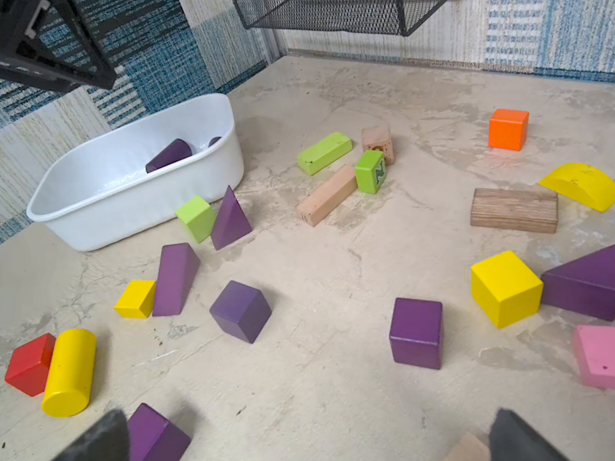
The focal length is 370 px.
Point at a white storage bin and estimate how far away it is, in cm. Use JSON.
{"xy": [97, 200], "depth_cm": 37.7}
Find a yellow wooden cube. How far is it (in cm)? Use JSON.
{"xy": [507, 286], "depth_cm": 22.9}
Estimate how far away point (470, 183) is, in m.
0.34
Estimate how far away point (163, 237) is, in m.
0.42
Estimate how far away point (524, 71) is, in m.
0.48
